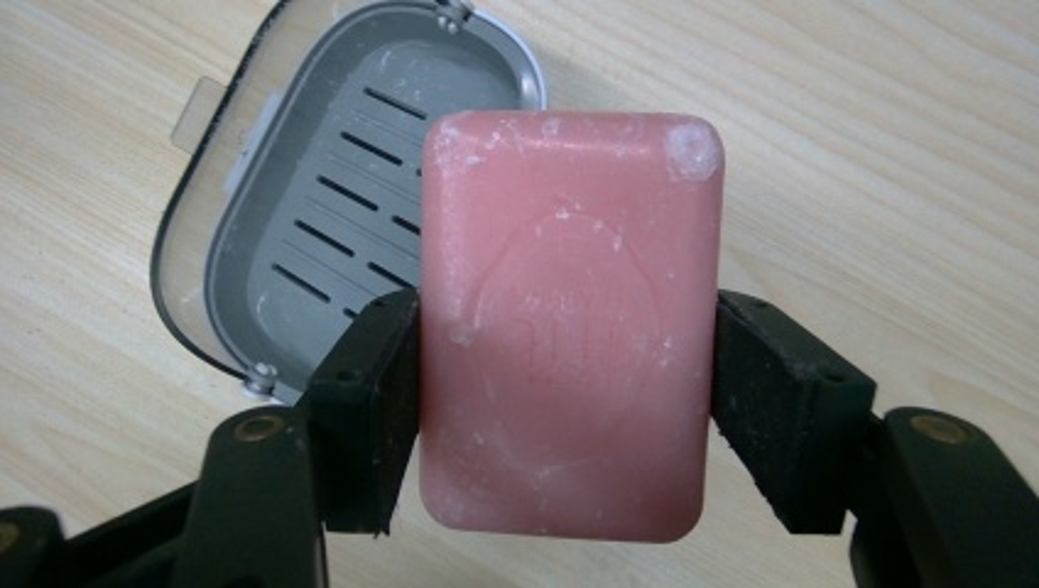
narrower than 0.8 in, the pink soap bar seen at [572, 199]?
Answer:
No
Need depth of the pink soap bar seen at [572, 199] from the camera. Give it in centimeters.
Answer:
8.5 cm
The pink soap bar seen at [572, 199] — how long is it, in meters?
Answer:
0.070 m
